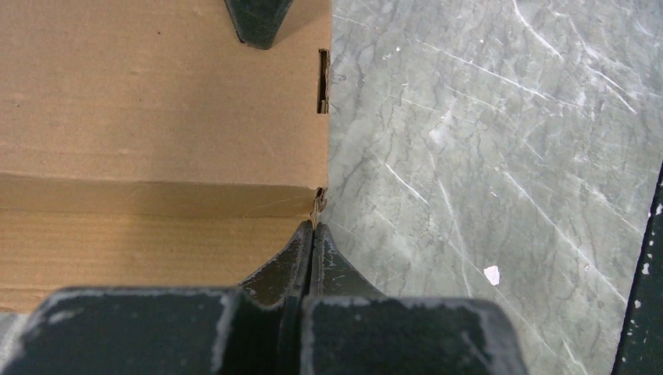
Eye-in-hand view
Operator: I'd like the distance from the camera to the spot at pixel (494, 144). [millimeters]
Robot: 195 mm
Operator: Do you think the spot at pixel (523, 157) or the spot at pixel (299, 19) is closer to the camera?
Robot: the spot at pixel (299, 19)
Operator: Quick check: how far is the spot at pixel (106, 207) from the spot at pixel (70, 79) (millimeters)?
Robot: 54 mm
Operator: How long would a straight line from the spot at pixel (494, 144) to the spot at pixel (623, 112) be (millimeters)?
Robot: 93 mm
Operator: What's the distance to the spot at pixel (106, 207) from the camera position (millimeters)?
Robot: 148 mm
Operator: the depth at the spot at pixel (282, 200) (millimeters)?
Robot: 140 mm
Operator: Please compare the spot at pixel (623, 112) and the spot at pixel (70, 79) and say which is nearer to the camera.
Robot: the spot at pixel (70, 79)
